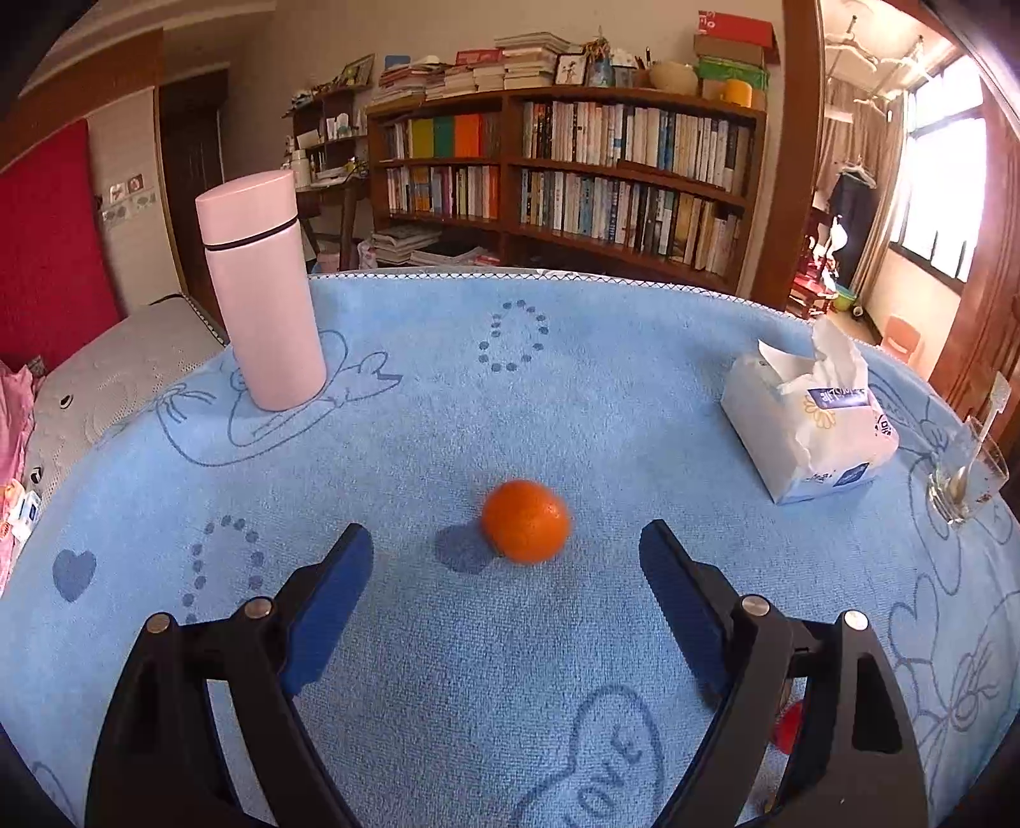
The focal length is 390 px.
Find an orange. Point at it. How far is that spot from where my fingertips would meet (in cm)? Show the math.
Where the fingertips would meet: pixel (505, 522), depth ≈ 13.1 cm
Orange: pixel (526, 521), depth ≈ 15.3 cm
Ahead = object depth − fingertip depth = 15.3 − 13.1 = 2.2 cm
Right of the fingertips ≈ 0.8 cm
Down from the fingertips ≈ 0.6 cm
Straight-line distance = √(ahead² + right² + down²) = √(2.2² + 0.8² + 0.6²) = 2.4 cm
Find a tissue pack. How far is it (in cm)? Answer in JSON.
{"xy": [816, 435], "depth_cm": 17.0}
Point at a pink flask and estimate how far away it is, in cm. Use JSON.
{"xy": [246, 216], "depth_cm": 15.6}
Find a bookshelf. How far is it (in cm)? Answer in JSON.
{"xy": [522, 245], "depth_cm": 135.6}
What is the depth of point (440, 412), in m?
0.240
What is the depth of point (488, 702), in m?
0.122
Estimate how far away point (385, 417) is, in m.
0.237
